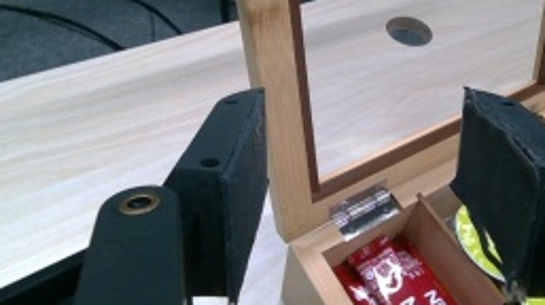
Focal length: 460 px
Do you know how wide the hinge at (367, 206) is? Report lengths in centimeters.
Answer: 1.8 cm
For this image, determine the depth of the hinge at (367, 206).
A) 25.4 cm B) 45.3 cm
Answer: A
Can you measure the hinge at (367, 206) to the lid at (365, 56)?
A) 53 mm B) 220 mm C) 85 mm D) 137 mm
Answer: C
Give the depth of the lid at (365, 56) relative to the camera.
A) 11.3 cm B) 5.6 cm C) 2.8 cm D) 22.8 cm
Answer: D
